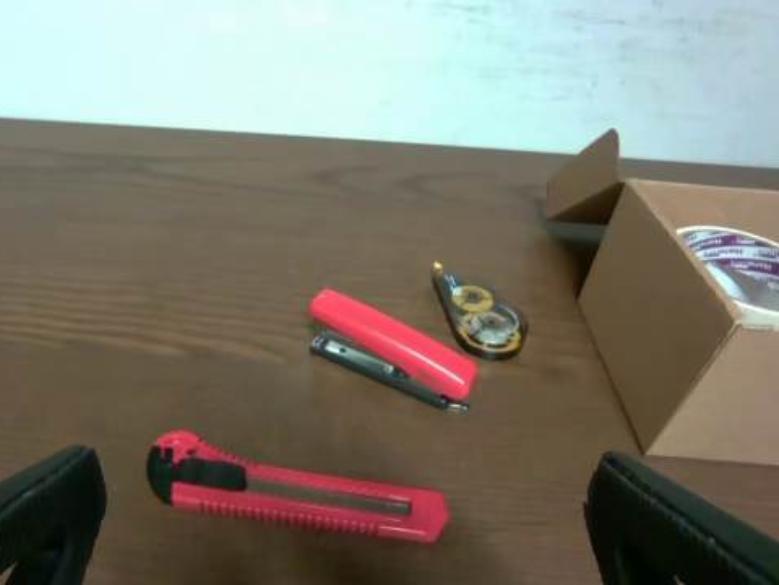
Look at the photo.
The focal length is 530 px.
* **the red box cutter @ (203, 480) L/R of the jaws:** Left
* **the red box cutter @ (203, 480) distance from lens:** 24.6cm
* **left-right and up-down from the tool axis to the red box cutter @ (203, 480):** Left by 6.5cm / down by 11.4cm
